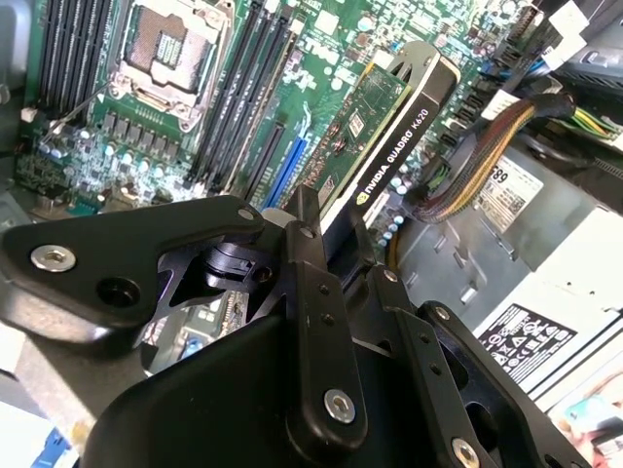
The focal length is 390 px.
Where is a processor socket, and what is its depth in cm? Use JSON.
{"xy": [176, 41], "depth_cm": 27.5}
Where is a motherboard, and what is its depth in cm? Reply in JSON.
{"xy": [176, 99], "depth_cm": 29.4}
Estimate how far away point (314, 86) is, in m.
0.293
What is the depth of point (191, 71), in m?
0.285
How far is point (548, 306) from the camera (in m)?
0.215
